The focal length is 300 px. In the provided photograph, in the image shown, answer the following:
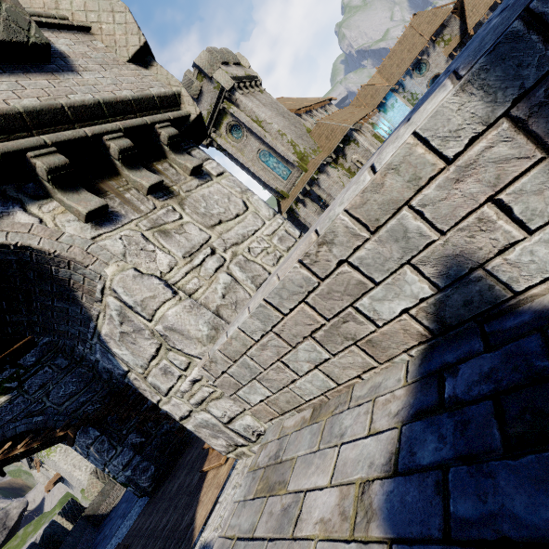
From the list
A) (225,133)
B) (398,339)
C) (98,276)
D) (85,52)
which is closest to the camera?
(398,339)

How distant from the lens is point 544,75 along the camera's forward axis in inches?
40.5

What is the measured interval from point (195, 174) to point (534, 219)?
192 inches

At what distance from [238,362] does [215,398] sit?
4.26ft

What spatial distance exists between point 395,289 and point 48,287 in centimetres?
387

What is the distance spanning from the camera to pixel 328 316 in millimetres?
2039

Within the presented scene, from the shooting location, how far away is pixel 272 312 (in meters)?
2.25

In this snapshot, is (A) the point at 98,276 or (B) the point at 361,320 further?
(A) the point at 98,276

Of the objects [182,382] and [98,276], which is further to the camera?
[182,382]

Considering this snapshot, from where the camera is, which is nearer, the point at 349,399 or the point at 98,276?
the point at 349,399

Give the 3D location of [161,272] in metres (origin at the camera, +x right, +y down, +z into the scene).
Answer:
(-1.40, -0.02, 3.71)

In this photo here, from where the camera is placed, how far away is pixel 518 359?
1.28 m

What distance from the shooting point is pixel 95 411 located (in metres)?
9.17

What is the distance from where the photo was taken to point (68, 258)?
3229mm

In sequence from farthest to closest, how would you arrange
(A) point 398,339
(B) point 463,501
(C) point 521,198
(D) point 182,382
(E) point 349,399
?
(D) point 182,382 → (E) point 349,399 → (A) point 398,339 → (C) point 521,198 → (B) point 463,501

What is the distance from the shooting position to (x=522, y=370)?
1.24 metres

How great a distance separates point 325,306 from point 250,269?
2.62 meters

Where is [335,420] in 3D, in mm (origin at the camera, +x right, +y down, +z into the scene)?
(458, 1088, 2199)

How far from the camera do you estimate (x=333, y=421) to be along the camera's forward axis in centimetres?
221

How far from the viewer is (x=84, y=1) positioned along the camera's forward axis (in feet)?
17.1

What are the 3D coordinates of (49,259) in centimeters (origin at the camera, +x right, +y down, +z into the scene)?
(-239, -16, 323)

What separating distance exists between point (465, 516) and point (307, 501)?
3.58 ft

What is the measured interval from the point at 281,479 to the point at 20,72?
546 centimetres
